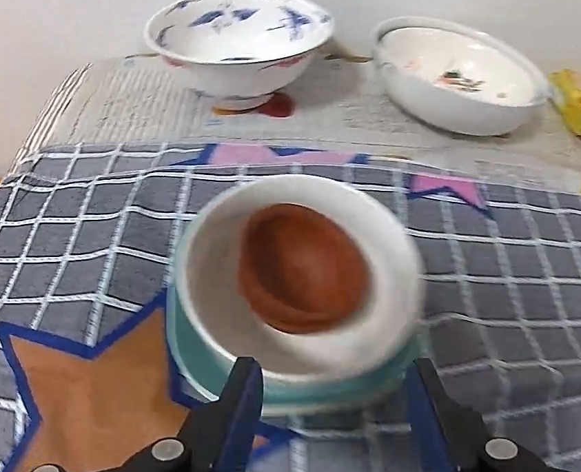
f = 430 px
Between the point at (235,21) and the checked cloth at (546,278), the greater distance from the camera belongs to the point at (235,21).
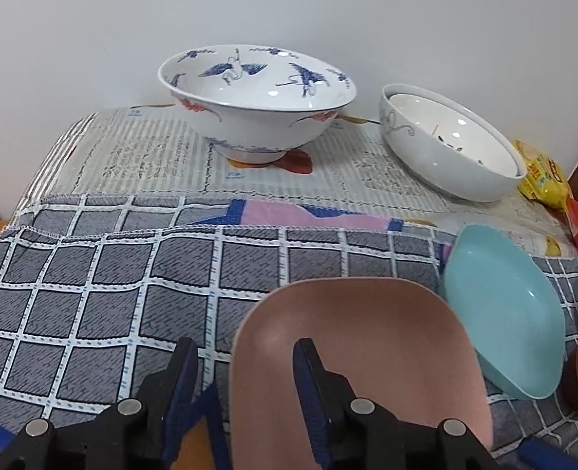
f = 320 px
Between the light blue square plate at (507,311) and the pink square plate at (358,373), the greater distance from the camera belongs to the light blue square plate.
